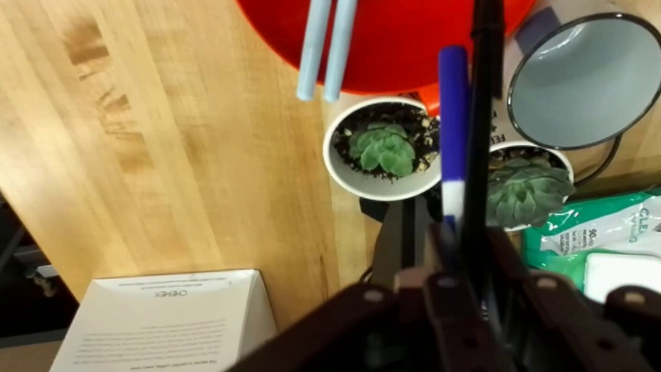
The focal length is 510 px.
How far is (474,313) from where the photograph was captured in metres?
0.106

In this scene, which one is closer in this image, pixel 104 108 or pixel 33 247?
pixel 104 108

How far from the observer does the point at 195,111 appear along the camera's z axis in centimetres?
37.0

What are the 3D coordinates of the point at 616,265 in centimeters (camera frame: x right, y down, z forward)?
(24.4, 6.8, 41.3)

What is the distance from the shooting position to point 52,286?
1337 millimetres

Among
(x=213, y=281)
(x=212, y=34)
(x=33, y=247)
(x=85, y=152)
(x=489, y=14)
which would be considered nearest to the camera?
(x=489, y=14)

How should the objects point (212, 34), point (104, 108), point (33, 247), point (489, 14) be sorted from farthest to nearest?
1. point (33, 247)
2. point (104, 108)
3. point (212, 34)
4. point (489, 14)

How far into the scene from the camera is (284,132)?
377 mm

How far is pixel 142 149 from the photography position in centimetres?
39.5

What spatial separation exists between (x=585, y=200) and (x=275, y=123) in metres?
0.241

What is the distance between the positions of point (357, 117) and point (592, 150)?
191 millimetres

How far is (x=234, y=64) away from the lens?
34.3 cm

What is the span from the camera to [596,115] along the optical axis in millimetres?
243

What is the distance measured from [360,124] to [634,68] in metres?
0.154

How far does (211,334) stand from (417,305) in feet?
1.149

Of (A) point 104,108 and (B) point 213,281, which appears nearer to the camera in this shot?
(A) point 104,108

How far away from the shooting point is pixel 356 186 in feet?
1.129

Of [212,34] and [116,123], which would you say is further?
[116,123]

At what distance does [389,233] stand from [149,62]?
0.636 ft

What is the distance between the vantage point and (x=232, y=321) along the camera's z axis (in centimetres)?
44.3

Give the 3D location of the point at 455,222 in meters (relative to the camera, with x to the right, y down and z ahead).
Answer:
(0.037, 0.011, 0.149)

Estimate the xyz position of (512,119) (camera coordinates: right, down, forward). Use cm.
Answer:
(9.0, -3.3, 24.5)

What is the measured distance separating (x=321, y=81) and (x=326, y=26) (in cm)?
2.7
